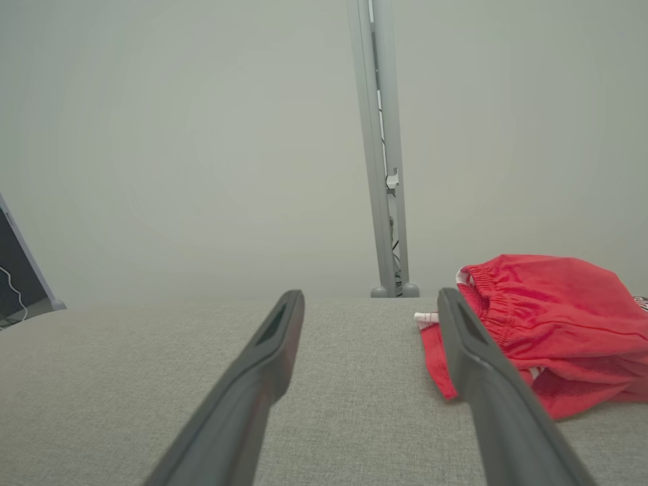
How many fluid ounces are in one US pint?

There are 16 US fluid ounces in one US pint.

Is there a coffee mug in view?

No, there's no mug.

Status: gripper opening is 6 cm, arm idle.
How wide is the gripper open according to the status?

The gripper is open 6 cm.

What is the distance between the camera and the garment near (570, 324)?

0.223 m

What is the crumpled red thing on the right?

It looks like a red garment with a gathered, elastic-style edge.

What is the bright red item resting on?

On a grey, fabric-like surface.

